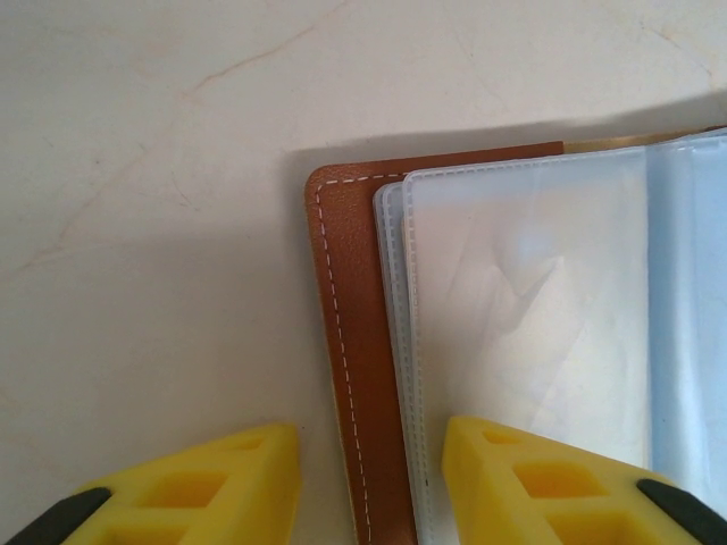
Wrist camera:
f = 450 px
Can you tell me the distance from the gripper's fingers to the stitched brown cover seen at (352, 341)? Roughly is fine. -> 2 cm
